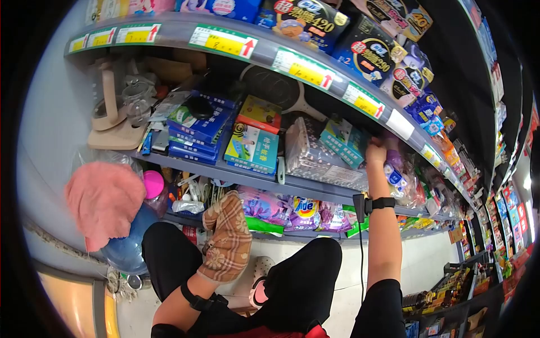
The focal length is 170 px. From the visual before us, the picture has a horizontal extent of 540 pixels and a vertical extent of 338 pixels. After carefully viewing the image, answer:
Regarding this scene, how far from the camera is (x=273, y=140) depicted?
520mm

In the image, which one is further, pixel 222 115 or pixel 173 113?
pixel 222 115

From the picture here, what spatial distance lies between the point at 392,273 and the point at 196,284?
39.7cm

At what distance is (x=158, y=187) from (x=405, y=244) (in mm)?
1933

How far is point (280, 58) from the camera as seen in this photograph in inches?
8.10

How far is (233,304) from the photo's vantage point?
2.042 feet

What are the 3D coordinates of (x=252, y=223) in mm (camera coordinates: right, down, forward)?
(-119, 217, 683)

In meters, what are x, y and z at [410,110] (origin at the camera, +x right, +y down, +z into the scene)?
(0.334, -0.154, 0.337)

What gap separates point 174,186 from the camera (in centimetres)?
61.5

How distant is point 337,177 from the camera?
527 millimetres

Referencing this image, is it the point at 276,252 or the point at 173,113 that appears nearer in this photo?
the point at 173,113

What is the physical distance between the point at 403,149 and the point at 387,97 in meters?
0.530

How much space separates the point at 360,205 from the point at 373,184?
6.5 cm

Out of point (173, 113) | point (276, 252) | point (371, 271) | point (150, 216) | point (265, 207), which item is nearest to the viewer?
point (371, 271)

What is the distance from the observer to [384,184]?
1.200ft

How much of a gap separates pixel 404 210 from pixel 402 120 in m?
0.670

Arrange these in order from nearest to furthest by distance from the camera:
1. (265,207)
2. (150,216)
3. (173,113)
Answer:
(173,113) < (150,216) < (265,207)

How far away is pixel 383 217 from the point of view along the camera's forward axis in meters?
0.324

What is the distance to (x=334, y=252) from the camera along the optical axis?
446 mm

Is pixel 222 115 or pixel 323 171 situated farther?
pixel 323 171

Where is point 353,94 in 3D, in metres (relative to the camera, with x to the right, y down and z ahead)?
(0.118, -0.125, 0.249)

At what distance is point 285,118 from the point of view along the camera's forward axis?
0.698 m

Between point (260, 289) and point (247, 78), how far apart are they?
2.929ft
